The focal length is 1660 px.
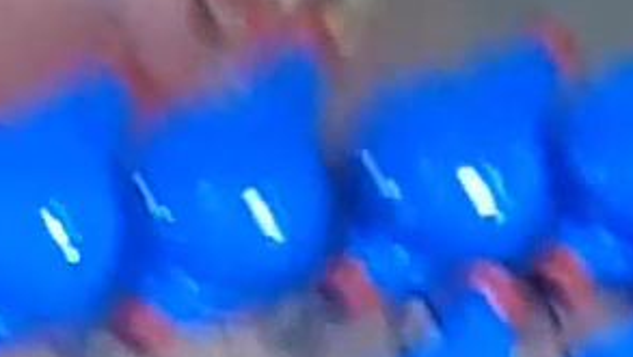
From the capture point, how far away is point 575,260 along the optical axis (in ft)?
2.180

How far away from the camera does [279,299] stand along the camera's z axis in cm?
66.2

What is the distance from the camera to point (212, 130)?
673 mm

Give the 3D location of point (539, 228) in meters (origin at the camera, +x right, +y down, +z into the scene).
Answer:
(0.090, 0.020, 0.675)

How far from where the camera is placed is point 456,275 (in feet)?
2.172

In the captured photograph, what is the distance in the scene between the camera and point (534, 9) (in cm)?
115.7

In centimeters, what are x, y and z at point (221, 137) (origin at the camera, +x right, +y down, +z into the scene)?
(-3.9, -1.7, 67.2)

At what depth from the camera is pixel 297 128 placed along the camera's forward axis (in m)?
0.676

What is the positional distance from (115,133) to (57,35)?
0.604 ft

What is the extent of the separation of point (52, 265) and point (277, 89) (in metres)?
0.118

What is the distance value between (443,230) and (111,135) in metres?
0.139

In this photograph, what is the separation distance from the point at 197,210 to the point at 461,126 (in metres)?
0.116

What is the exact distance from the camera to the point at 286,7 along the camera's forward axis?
1.057 metres

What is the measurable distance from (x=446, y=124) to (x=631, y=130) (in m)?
0.078

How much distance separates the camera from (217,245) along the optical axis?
66.0 cm

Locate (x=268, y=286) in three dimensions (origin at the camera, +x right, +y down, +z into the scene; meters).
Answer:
(-0.019, 0.043, 0.660)

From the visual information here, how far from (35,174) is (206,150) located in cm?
6.9

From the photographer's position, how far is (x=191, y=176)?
665 mm
